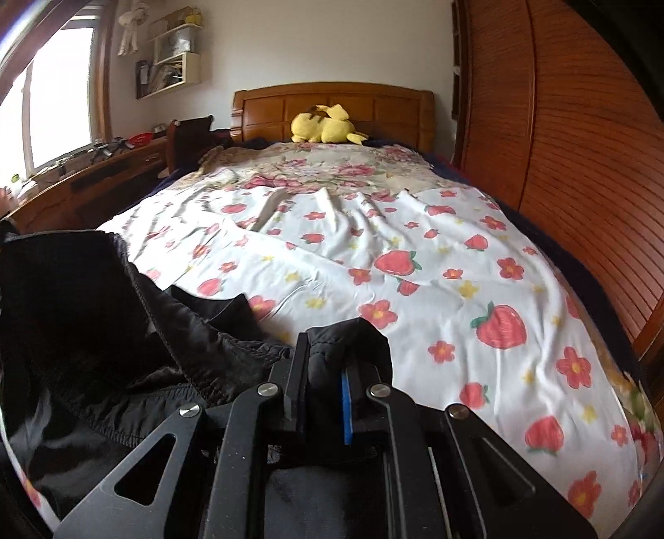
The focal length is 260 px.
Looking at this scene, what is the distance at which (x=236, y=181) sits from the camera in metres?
0.911

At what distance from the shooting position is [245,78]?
1.355 metres

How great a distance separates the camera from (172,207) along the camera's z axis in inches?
27.61

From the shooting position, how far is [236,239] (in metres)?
0.511

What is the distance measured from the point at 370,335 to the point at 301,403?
2.07 inches

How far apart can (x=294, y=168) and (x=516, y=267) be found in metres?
1.021

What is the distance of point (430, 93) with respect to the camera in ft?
4.156

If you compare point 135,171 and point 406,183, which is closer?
point 406,183

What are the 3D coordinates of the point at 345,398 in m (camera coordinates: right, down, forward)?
(0.006, 0.039, 0.077)

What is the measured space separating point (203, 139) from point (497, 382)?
1.687 meters

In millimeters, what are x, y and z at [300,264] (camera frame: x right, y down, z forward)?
(-44, -25, 419)

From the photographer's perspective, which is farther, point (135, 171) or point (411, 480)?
point (135, 171)

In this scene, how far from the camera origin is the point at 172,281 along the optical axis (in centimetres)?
39.6

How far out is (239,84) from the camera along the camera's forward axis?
1382 mm

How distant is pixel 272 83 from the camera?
1.382 metres

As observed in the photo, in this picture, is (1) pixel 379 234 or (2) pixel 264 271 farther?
(1) pixel 379 234

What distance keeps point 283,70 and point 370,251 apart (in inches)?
66.74
